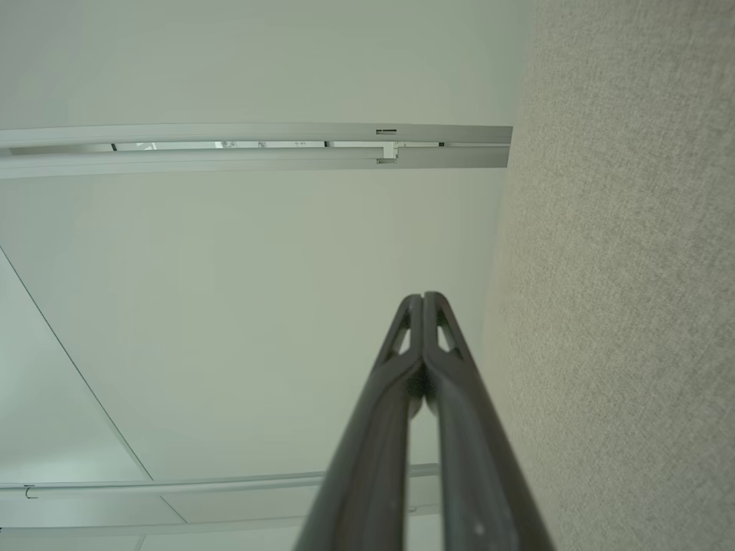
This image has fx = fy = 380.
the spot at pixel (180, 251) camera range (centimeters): 74.1
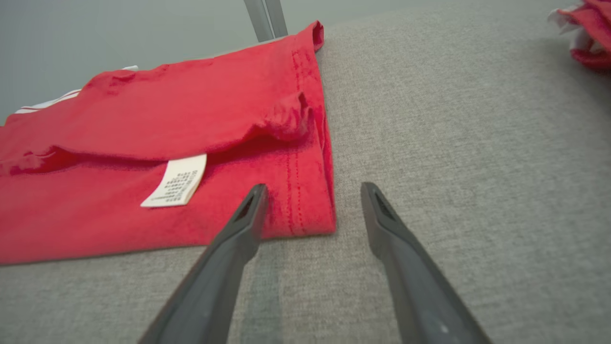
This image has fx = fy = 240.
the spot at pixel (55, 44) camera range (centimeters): 52.7
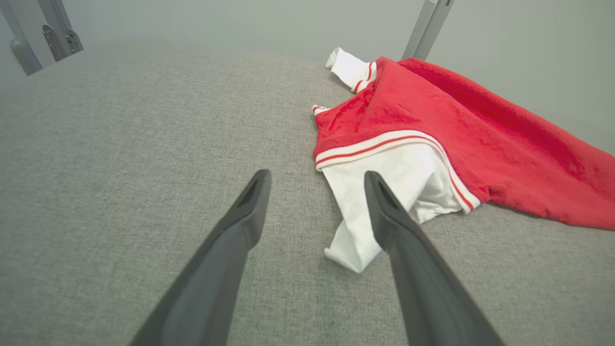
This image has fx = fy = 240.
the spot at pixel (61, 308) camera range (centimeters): 11.0
